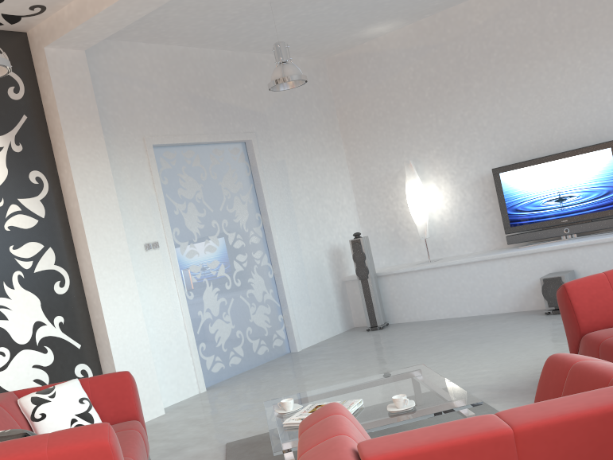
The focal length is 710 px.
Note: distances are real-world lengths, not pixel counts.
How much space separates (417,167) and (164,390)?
165 inches

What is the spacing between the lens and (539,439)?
5.86ft

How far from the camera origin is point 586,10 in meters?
7.33

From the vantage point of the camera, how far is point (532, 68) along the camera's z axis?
7.75 meters

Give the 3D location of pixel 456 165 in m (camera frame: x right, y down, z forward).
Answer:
(1.79, -0.76, 8.45)

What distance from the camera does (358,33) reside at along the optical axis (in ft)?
27.9

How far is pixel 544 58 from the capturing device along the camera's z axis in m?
7.66

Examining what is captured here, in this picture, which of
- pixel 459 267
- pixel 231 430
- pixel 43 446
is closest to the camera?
pixel 43 446

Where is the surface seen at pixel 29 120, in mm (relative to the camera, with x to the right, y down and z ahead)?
(-2337, -920, 5948)

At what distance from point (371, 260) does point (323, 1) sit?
10.1 ft

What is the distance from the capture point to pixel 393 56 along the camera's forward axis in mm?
8780

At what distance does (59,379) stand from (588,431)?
4.88 metres

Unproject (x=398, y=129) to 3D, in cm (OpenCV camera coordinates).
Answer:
(115, -126, 887)

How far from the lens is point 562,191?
7477 mm

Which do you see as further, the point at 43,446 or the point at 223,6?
the point at 223,6

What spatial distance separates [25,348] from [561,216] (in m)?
5.43

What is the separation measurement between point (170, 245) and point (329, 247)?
2.54 metres

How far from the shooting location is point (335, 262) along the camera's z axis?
29.1ft

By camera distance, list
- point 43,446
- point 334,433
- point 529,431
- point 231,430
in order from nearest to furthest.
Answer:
point 529,431 < point 334,433 < point 43,446 < point 231,430

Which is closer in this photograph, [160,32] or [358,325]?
[160,32]

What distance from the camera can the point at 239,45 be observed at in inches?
311

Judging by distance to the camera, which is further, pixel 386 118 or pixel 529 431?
pixel 386 118

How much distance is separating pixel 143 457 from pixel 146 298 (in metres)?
2.78
